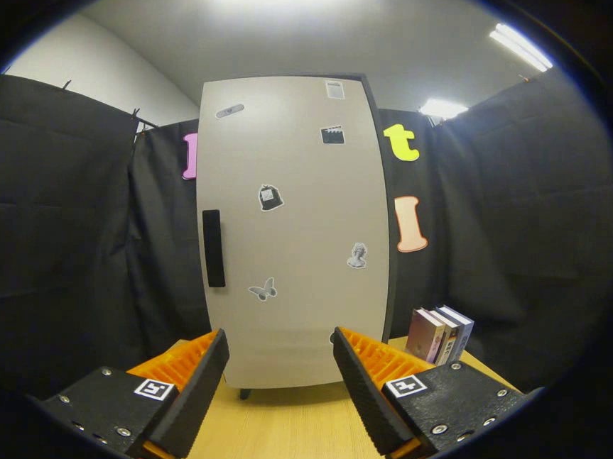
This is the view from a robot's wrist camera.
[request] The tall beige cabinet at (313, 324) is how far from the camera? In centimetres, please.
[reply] 36.6 centimetres
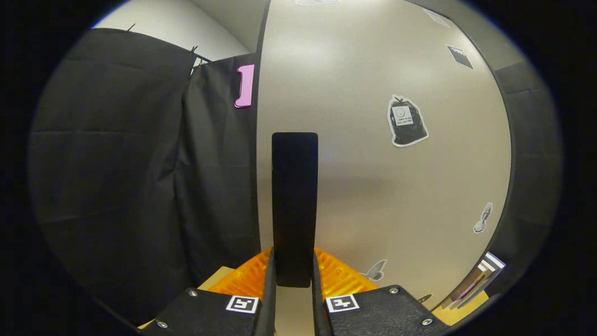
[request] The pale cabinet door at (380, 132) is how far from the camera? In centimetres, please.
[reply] 14.9 centimetres
